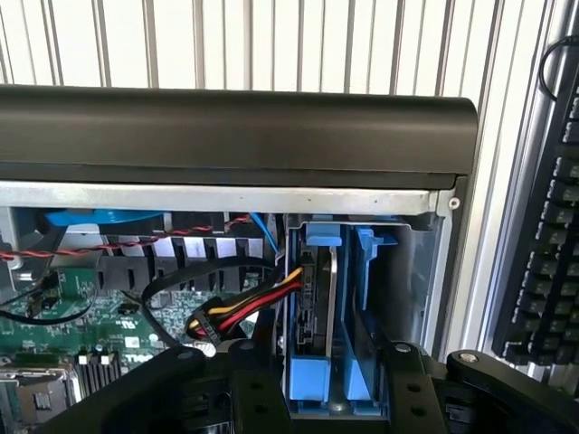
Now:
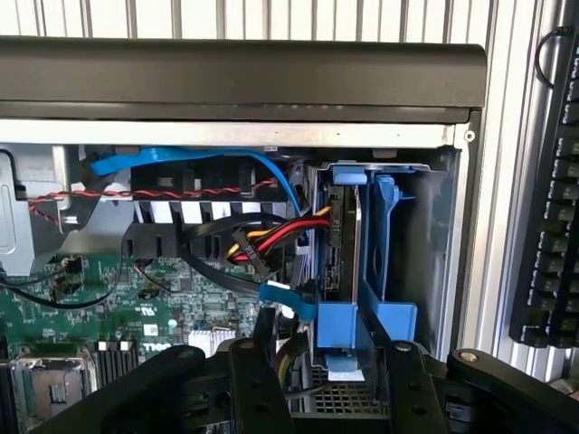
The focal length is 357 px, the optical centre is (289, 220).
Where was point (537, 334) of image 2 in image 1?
[519, 353]
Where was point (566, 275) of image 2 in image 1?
[553, 297]
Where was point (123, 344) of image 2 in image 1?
[104, 358]
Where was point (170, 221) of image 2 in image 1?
[142, 254]
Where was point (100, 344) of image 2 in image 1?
[81, 358]
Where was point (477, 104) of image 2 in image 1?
[463, 171]
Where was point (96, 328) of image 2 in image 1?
[77, 340]
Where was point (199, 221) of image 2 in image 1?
[172, 255]
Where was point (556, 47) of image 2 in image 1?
[563, 57]
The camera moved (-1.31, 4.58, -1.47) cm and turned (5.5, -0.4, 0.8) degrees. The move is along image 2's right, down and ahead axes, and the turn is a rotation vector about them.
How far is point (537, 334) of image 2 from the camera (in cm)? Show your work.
Same point in image 1: (519, 353)
Lens distortion: small
With the camera's turn undone = (519, 353) rotated by (-5.5, 0.4, -0.8) degrees = (534, 391)
Disparity in y = 391 - 334 = 57 px
Pixels from centre = 391 - 220 = 171 px
Depth = (focal length * move down - pixels from centre * move ahead) / disparity = (357 * 4.58 - 171 * (-1.47)) / 57 = (1635.06 - (-251.37)) / 57 = 1886.43 / 57 = 33.1 cm
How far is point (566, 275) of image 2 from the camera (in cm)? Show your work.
Same point in image 1: (553, 297)
Lens distortion: small
With the camera's turn undone = (553, 297) rotated by (-5.5, 0.4, -0.8) degrees = (565, 330)
Disparity in y = 330 - 275 = 55 px
Pixels from centre = 330 - 220 = 110 px
Depth = (focal length * move down - pixels from centre * move ahead) / disparity = (357 * 4.58 - 110 * (-1.47)) / 55 = (1635.06 - (-161.7)) / 55 = 1796.76 / 55 = 32.7 cm
